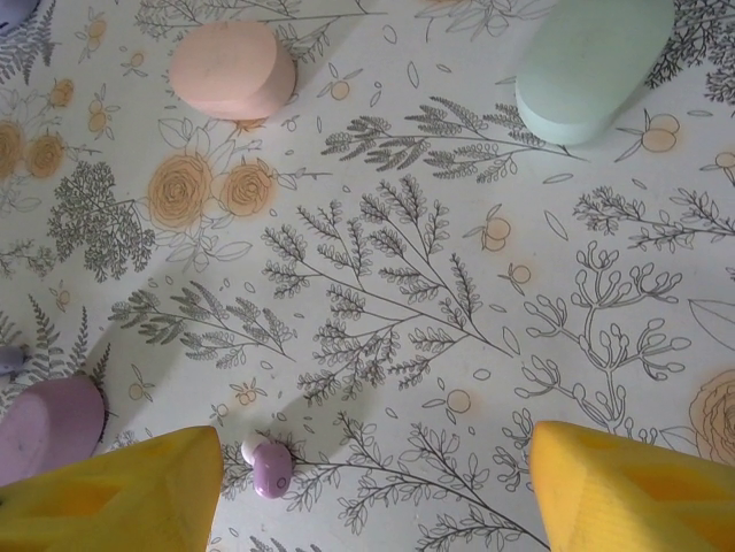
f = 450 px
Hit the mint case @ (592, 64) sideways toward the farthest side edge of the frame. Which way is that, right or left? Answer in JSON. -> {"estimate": "left"}
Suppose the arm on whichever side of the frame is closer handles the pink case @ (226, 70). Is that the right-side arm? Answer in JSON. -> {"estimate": "no"}
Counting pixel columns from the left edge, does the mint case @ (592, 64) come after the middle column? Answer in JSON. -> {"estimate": "yes"}
